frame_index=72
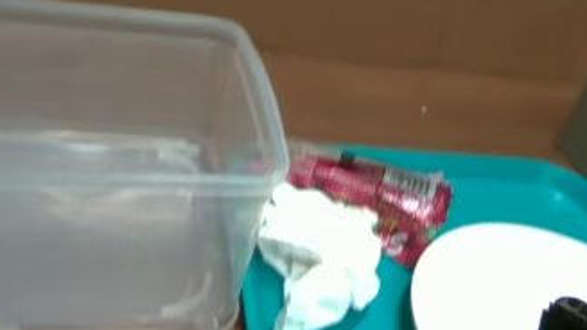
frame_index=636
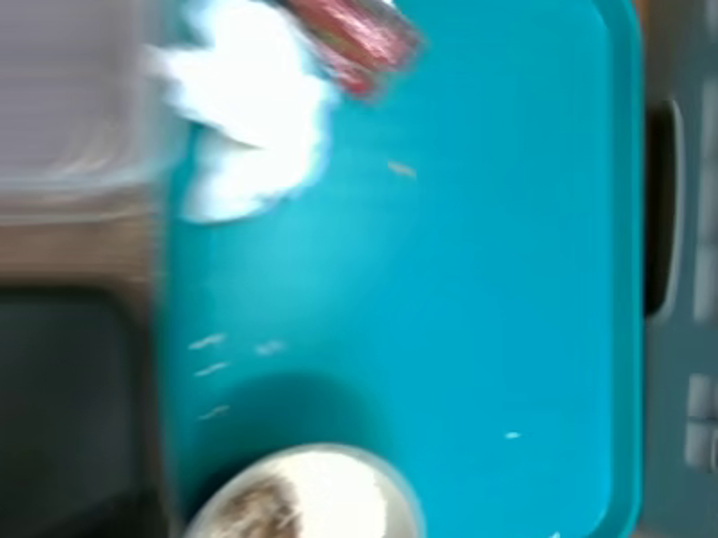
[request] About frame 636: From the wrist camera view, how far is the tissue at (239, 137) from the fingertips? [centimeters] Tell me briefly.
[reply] 24.8 centimetres.
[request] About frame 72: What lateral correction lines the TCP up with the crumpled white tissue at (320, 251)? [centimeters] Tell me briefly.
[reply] About 3.1 centimetres to the right, I think.
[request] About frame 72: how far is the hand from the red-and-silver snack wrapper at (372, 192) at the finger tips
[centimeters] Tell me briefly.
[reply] It measures 28.9 centimetres.
